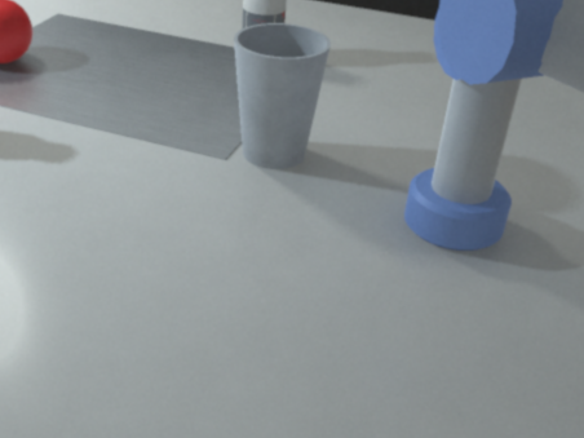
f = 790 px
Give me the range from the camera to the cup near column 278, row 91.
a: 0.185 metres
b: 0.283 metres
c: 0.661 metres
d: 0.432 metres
c
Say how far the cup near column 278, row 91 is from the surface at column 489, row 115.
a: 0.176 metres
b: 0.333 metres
a
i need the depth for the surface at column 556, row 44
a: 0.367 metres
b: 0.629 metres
a
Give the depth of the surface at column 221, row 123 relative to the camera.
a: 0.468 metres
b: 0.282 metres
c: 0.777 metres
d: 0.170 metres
c
